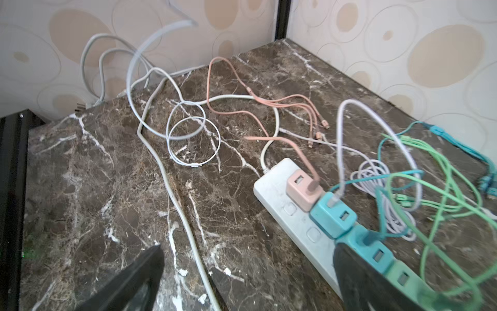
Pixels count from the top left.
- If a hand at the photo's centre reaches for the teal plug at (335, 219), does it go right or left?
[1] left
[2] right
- [2] right
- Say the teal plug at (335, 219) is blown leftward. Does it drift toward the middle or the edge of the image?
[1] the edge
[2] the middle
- [2] the middle
